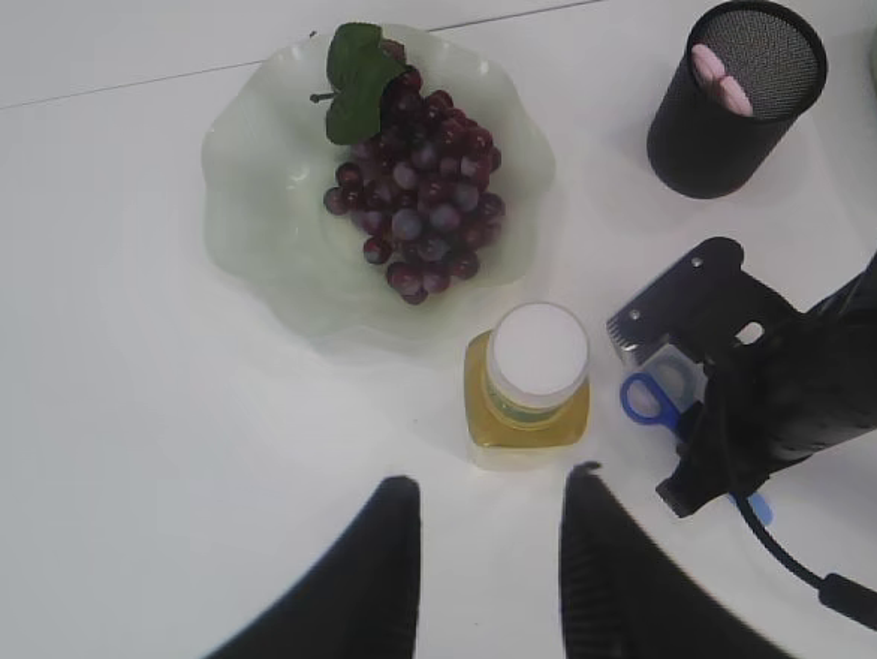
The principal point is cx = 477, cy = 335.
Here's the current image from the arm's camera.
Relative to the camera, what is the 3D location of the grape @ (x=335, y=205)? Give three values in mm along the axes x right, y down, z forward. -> (-95, -86, 492)
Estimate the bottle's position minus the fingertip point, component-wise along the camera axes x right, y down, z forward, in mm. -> (16, -19, 158)
